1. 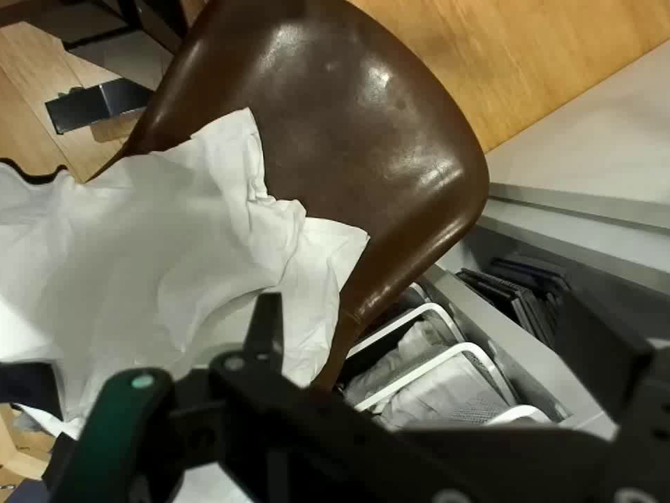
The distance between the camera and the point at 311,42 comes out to 79.5 cm.
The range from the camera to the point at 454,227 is 86.7 cm.
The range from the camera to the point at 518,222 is 78.8 cm.
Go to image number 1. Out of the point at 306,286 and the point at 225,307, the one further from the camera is the point at 306,286.
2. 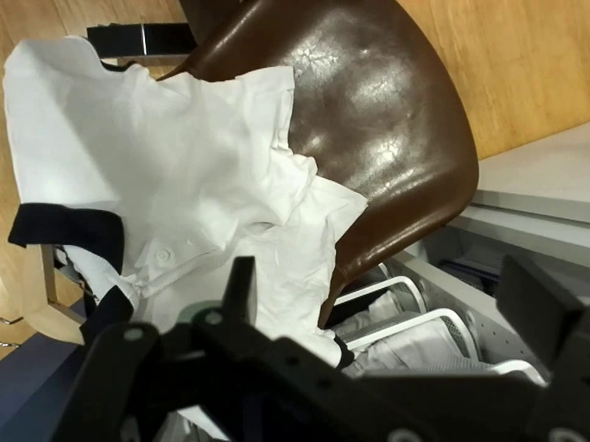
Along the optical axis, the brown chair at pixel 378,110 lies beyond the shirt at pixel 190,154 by 27.9 cm.
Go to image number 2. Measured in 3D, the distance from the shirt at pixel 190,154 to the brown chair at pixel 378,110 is 41.2 cm.
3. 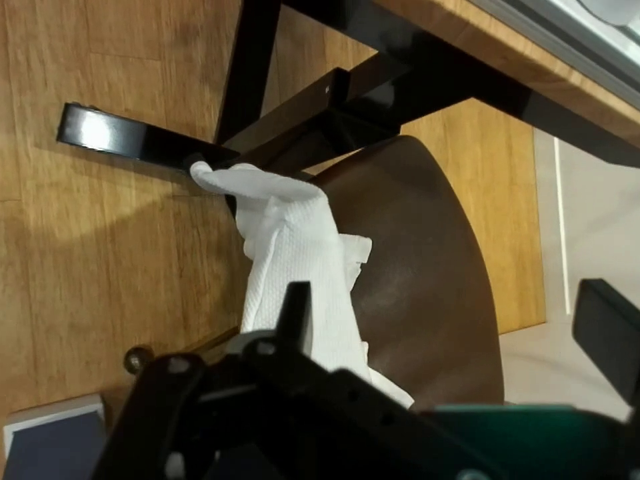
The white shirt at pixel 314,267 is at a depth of 29.0 cm.
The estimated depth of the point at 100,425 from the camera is 84.5 cm.
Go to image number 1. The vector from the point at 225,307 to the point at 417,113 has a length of 44.0 cm.
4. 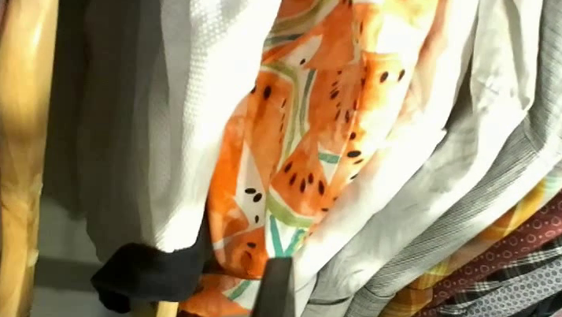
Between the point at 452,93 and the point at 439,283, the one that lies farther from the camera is the point at 439,283.
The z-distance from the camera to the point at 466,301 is 35.2 cm.
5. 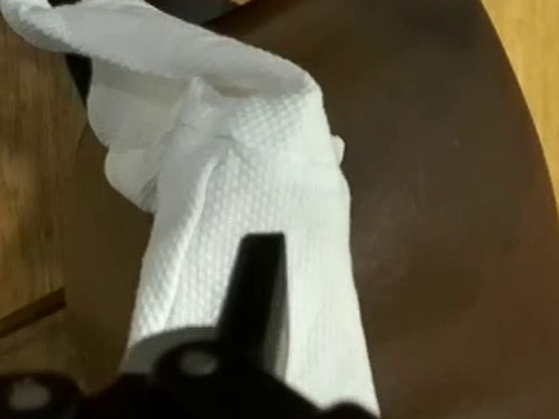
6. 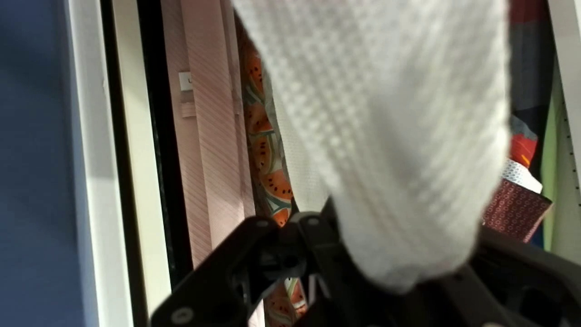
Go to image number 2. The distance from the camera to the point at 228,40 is 77.8 cm.
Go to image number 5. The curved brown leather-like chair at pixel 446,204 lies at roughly 80.3 cm from the camera.
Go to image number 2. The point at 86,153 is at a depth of 41.3 cm.
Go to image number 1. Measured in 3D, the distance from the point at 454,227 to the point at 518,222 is 11.2 cm.
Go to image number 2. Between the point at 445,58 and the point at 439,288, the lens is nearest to the point at 439,288.
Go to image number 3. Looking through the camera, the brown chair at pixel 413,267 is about 80.4 cm away.
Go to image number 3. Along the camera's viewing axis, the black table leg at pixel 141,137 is 94.9 cm out.
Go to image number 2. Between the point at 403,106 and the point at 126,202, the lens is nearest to the point at 126,202.
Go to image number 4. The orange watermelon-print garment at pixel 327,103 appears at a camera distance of 29.6 cm.
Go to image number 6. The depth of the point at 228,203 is 28.5 cm.
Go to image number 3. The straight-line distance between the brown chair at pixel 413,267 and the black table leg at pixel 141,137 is 56.7 cm.
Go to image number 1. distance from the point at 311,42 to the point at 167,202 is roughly 34.3 cm
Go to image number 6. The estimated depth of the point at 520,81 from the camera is 55.5 cm.
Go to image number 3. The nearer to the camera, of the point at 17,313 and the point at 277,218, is the point at 277,218.
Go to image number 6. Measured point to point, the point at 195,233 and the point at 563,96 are 58.9 cm apart.
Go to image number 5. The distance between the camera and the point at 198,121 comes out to 26.7 cm.
